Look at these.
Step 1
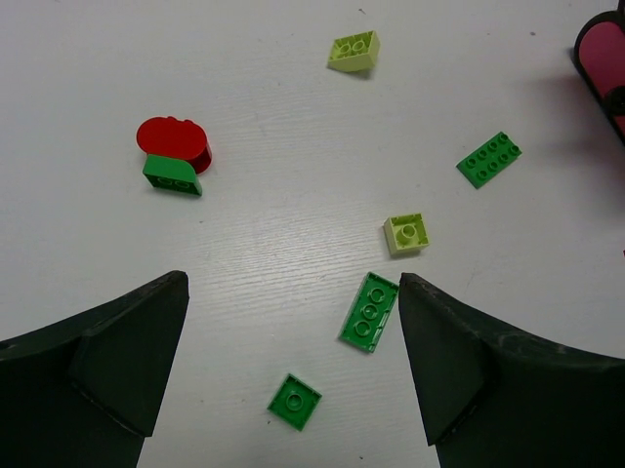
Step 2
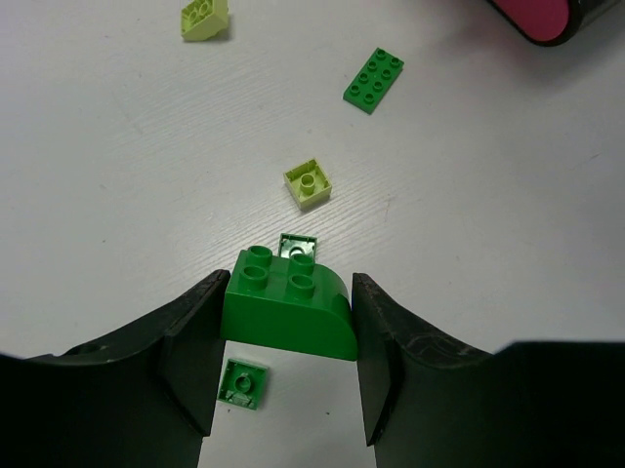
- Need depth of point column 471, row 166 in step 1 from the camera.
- about 38.3 centimetres
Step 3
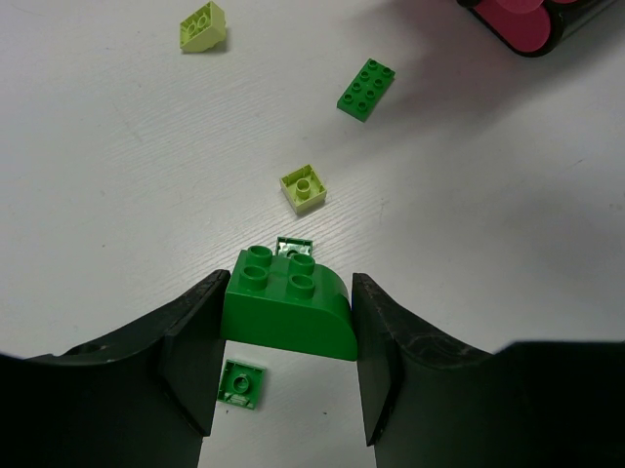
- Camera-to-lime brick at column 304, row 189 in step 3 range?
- about 35.6 centimetres
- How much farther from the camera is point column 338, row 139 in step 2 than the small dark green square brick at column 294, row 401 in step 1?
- 5.8 centimetres
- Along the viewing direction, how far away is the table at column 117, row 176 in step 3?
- about 36.6 centimetres
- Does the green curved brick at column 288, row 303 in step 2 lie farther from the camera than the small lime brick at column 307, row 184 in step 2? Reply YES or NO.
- NO
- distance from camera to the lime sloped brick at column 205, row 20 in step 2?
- about 36.6 centimetres
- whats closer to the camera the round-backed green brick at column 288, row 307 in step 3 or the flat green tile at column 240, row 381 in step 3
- the round-backed green brick
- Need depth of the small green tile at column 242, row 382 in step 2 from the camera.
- about 30.4 centimetres
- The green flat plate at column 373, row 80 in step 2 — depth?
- about 37.2 centimetres
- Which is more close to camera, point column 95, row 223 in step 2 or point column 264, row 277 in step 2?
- point column 264, row 277 in step 2
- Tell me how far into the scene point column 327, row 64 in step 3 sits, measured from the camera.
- about 40.2 centimetres
